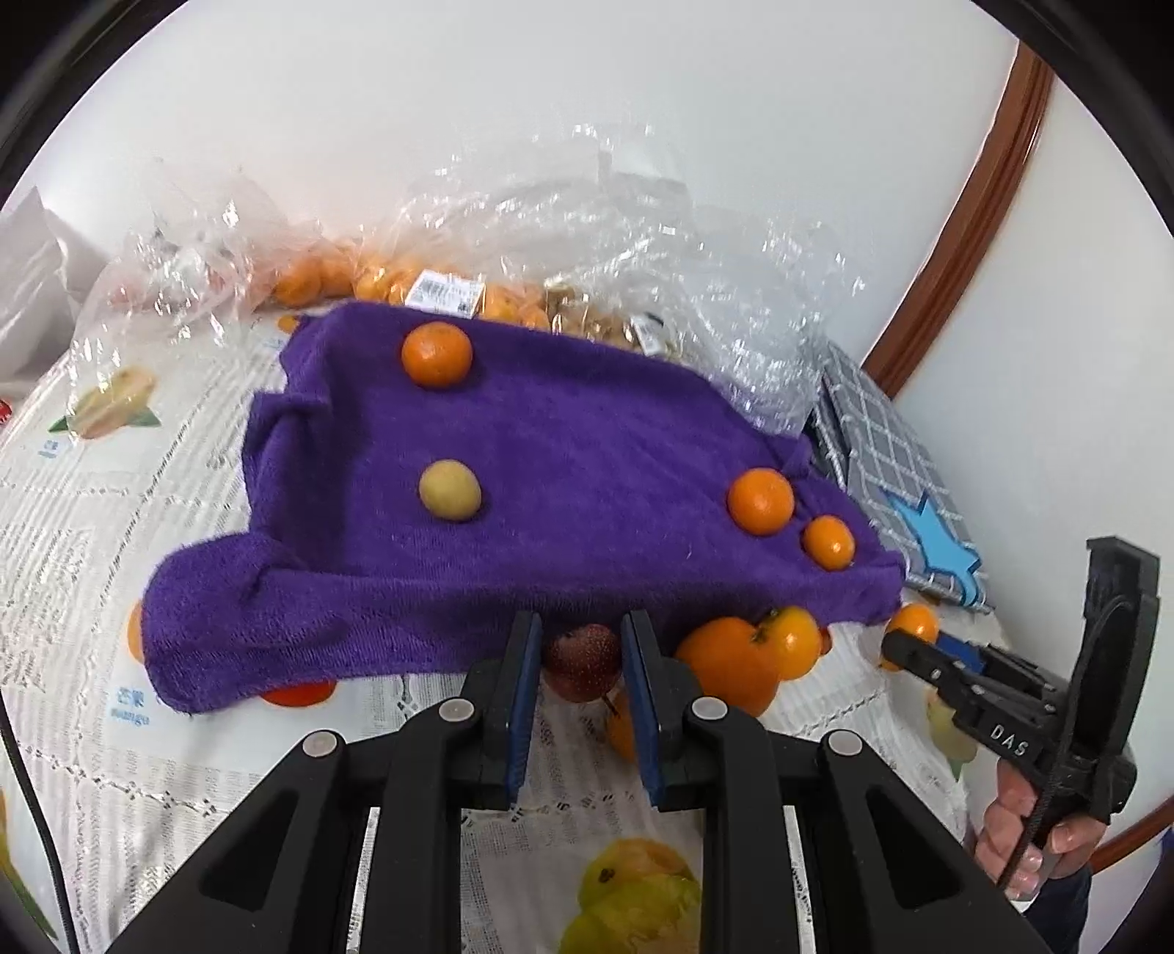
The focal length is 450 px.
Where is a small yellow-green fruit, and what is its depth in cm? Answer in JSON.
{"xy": [450, 490], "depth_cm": 17.2}
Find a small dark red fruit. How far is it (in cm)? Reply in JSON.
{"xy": [584, 661], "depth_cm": 12.4}
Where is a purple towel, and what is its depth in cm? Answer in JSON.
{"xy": [558, 470], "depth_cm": 23.4}
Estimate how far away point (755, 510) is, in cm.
24.4
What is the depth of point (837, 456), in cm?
36.3
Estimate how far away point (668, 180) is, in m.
0.366
